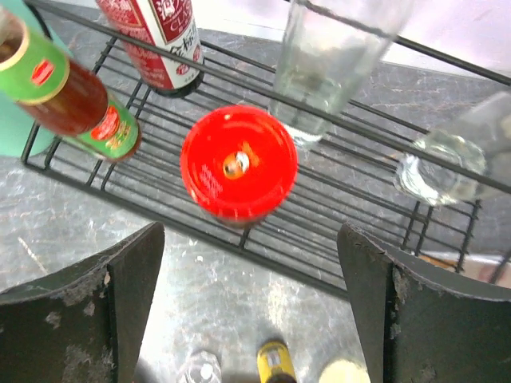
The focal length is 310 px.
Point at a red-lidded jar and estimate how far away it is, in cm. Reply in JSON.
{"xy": [238, 153], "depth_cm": 17.5}
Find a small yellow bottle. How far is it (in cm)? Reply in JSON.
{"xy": [275, 369], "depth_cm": 33.3}
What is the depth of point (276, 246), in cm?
44.3
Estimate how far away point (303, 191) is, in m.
0.456
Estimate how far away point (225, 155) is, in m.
0.174
